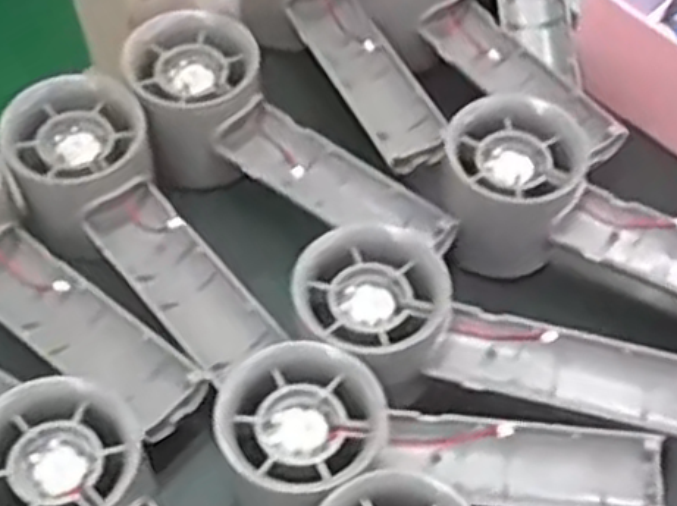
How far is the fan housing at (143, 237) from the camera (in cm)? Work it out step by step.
Endpoints: (34, 84), (223, 378)
Real size ≈ 14.3 cm
Apparent size = √((223 − 34)² + (378 − 84)²) = 350 px
Focal length ≈ 1000 px
Distance from the camera = focal length × real size ÷ apparent size = 1000 × 14.3 ÷ 350 = 40.9 cm
